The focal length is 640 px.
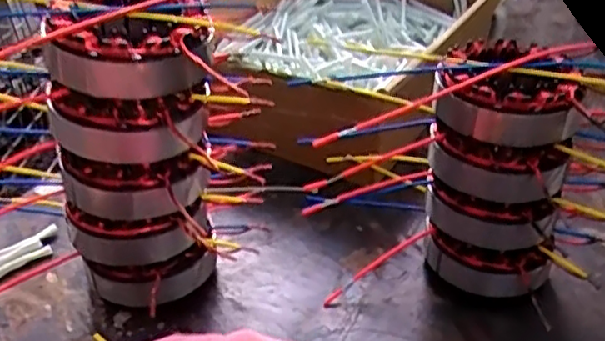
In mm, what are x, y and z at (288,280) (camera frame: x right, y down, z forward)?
(-9, 76, 448)

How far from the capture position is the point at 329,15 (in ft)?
2.359

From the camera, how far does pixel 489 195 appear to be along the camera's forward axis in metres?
0.382

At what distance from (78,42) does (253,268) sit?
0.209m

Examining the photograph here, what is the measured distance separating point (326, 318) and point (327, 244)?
7.3cm

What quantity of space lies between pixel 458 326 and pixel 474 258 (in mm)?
45

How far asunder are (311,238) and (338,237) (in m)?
0.021

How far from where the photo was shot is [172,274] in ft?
1.338

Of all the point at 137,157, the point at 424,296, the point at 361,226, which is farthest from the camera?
the point at 361,226

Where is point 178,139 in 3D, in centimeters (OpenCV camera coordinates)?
(-6.8, -1.7, 35.7)

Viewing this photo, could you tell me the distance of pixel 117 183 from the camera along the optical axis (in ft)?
1.169

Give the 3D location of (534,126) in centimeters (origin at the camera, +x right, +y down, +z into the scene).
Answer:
(14.3, -2.7, 39.3)

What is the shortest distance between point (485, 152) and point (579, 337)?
14.0 cm

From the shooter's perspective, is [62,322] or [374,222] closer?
[62,322]

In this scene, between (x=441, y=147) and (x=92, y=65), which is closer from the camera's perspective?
(x=92, y=65)

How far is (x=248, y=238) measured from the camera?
0.481 metres

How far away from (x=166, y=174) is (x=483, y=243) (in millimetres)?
203

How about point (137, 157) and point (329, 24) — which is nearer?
point (137, 157)

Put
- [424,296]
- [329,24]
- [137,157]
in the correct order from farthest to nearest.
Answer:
[329,24] > [424,296] > [137,157]

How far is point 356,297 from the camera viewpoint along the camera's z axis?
0.437 metres

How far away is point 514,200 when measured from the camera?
0.382 metres

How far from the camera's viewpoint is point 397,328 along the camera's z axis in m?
0.418

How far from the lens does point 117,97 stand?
1.096ft
